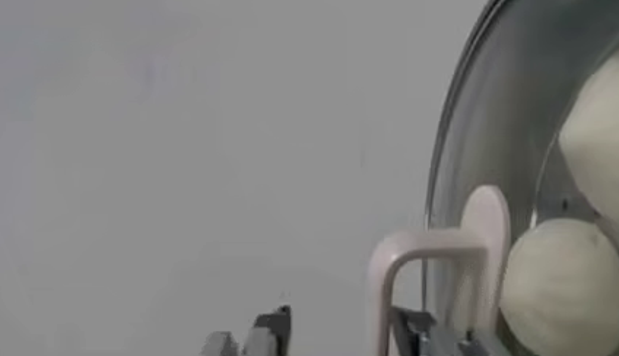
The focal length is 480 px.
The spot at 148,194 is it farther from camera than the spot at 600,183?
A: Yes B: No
A
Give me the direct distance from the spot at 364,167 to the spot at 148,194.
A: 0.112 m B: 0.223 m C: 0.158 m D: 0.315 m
B
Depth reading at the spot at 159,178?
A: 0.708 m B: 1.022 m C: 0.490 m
C
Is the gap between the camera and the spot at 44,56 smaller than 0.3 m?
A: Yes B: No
B
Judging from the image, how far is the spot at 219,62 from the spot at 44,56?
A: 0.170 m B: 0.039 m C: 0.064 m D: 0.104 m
A
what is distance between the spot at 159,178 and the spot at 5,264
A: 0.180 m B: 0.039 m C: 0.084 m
A
